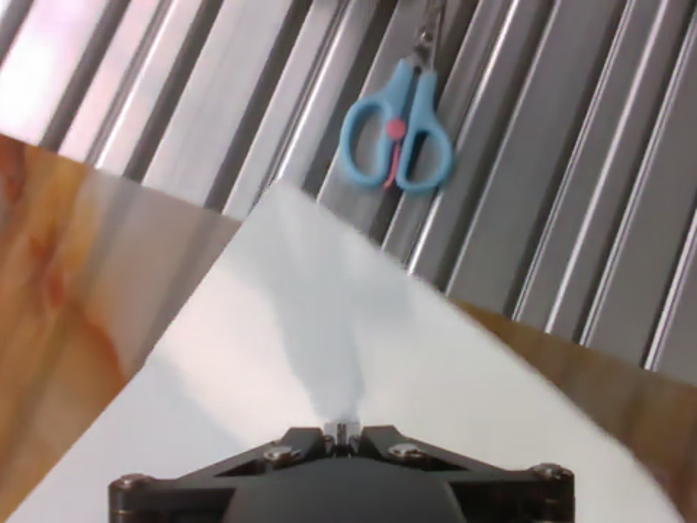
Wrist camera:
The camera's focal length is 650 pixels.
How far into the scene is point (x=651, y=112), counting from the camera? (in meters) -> It's about 0.357 m away.
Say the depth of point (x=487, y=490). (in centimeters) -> Roughly 11.6 cm from the viewpoint.
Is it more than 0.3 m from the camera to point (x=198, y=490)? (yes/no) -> no
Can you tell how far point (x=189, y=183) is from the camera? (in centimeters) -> Somewhere near 32.0 cm.
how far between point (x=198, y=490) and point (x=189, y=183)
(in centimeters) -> My estimate is 22.9 cm.
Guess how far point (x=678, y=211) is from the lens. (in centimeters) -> Roughly 35.5 cm from the viewpoint.
